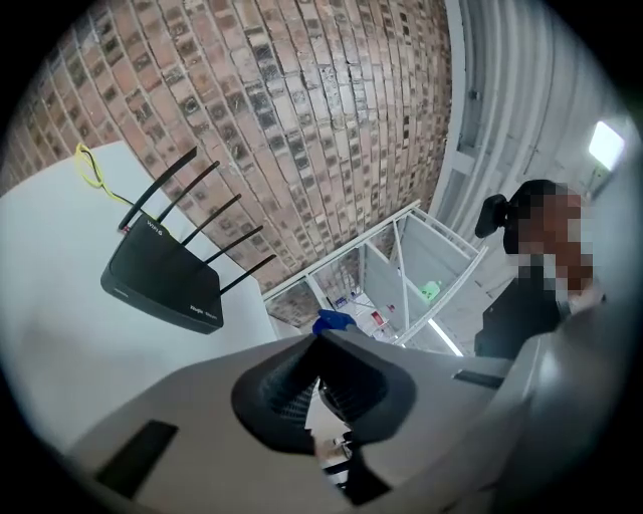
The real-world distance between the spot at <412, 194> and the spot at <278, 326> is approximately 1473 millimeters.
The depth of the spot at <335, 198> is 710 millimeters.
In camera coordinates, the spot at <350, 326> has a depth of 197 millimeters.
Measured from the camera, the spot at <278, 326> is 1100 millimeters away.
